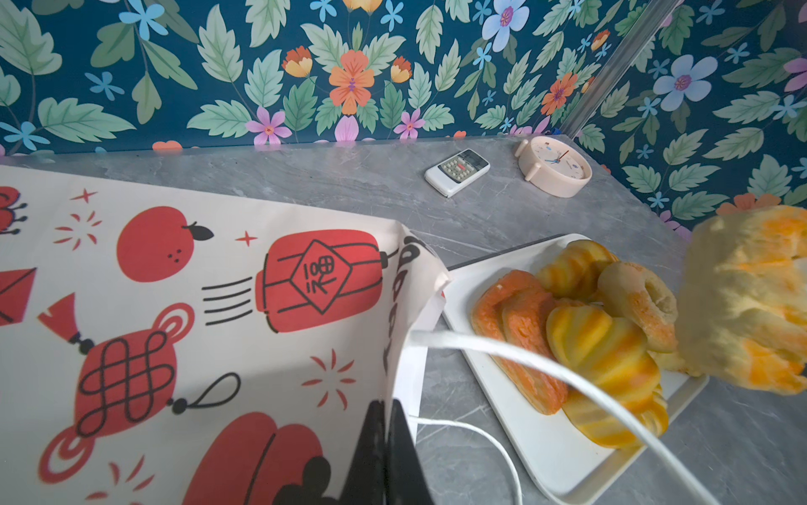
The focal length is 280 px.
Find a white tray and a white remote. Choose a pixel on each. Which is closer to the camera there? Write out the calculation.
White tray: pixel (573, 469), depth ≈ 25.0 cm
White remote: pixel (452, 174), depth ≈ 44.3 cm
Compare the depths: 25.0 < 44.3
Closer to the camera: white tray
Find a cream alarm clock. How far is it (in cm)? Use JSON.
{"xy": [553, 165], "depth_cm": 51.7}
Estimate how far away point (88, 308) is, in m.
0.17
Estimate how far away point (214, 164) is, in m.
0.36
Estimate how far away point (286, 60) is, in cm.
36.5
